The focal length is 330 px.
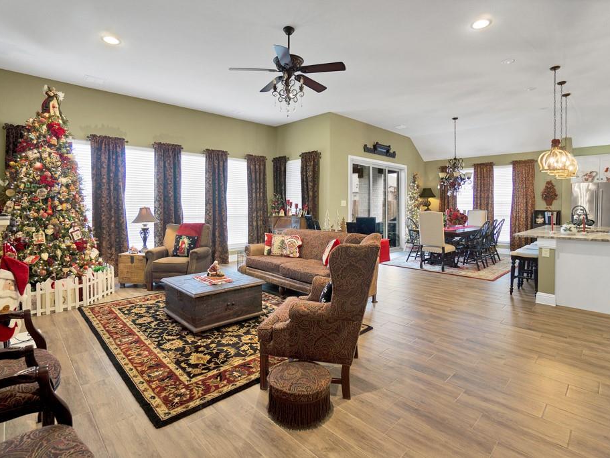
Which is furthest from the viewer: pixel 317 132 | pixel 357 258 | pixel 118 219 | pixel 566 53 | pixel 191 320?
pixel 317 132

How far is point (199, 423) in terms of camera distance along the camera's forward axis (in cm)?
206

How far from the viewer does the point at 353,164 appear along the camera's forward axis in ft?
25.1

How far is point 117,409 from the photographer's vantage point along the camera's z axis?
2211 mm

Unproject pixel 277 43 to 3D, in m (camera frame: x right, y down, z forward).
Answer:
(-0.33, -2.24, 4.00)

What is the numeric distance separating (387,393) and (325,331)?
0.66m

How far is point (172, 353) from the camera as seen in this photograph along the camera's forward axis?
2.98m

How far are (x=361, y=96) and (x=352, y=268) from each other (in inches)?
183

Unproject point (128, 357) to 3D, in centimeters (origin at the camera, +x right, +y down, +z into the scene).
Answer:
(-152, 112, 293)

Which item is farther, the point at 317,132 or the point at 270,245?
the point at 317,132

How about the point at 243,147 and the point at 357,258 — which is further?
the point at 243,147

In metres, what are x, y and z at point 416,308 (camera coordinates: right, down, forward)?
(1.44, 1.03, 4.19)

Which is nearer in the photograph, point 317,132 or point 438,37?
point 438,37

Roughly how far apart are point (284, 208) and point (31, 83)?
4.87 meters

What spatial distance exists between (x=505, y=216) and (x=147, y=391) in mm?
9314

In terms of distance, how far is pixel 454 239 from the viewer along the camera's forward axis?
23.8ft

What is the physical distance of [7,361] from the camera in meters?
1.95

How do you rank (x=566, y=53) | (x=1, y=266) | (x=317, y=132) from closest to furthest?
(x=1, y=266)
(x=566, y=53)
(x=317, y=132)

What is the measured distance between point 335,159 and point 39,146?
4814 millimetres

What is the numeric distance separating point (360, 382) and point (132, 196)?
5.47 m

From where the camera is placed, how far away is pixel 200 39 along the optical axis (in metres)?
3.92

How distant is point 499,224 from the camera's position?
7879mm

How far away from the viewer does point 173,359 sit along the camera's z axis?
2.88 meters
